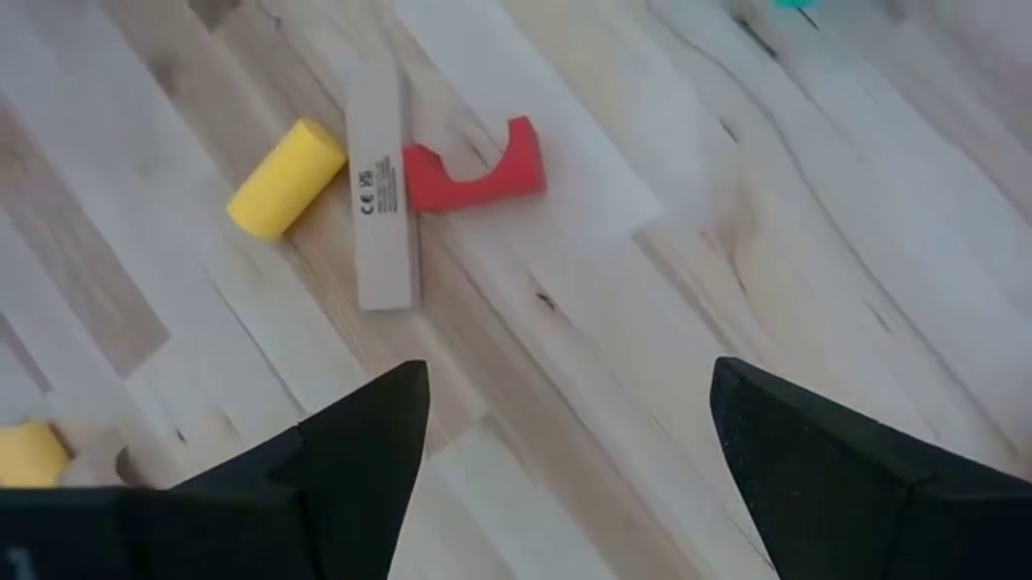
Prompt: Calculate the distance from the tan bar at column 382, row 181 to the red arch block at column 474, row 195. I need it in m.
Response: around 0.053 m

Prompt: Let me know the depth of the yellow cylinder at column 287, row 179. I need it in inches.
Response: around 10.3 in

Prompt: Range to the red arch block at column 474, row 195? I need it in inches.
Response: around 9.6 in

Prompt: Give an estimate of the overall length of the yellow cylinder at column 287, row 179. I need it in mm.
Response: around 67 mm

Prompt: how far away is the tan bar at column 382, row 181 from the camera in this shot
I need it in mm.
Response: around 264 mm

